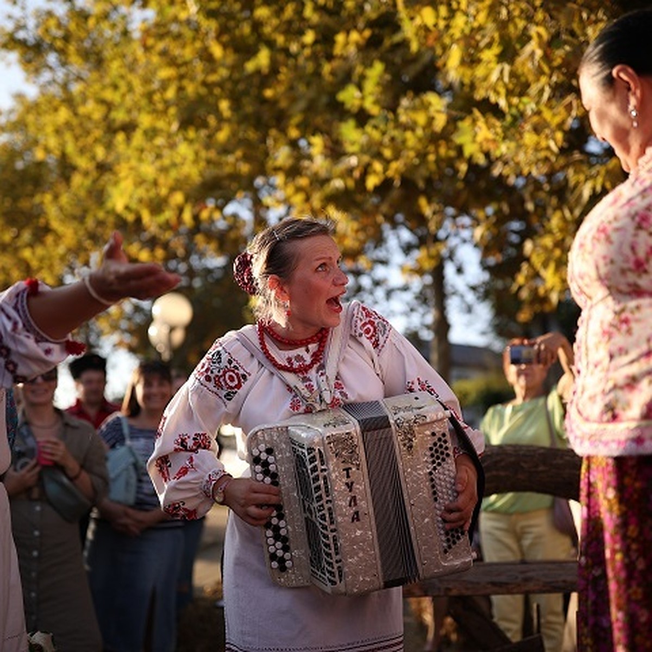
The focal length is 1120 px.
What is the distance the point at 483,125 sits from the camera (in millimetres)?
6902

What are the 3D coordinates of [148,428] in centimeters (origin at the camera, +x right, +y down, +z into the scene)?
(-113, 65, 712)

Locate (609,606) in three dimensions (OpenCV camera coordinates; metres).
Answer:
(0.69, 0.68, 2.72)

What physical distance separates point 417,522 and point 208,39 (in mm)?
8326

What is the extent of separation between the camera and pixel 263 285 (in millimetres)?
3816

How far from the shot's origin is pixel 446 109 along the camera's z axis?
7797 millimetres

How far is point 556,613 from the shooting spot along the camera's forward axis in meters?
7.09

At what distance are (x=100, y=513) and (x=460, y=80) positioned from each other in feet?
12.9

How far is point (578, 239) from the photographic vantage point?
2822 millimetres

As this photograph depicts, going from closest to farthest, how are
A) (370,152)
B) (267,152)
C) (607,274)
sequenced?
1. (607,274)
2. (370,152)
3. (267,152)

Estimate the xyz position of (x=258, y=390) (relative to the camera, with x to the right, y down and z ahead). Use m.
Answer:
(-0.22, 0.21, 3.65)

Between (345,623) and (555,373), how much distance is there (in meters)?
14.9

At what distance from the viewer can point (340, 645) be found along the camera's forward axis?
3.52 metres

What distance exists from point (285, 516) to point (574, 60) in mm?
3698

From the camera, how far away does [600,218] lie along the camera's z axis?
9.01 ft

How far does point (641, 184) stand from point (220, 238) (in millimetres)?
11197

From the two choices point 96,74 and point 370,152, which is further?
point 96,74

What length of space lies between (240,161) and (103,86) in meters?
4.94

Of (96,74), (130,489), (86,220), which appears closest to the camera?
(130,489)

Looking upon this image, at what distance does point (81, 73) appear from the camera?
861 inches

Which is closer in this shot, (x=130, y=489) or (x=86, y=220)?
(x=130, y=489)

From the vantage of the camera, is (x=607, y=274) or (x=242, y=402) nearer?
(x=607, y=274)

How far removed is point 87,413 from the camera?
8461 millimetres
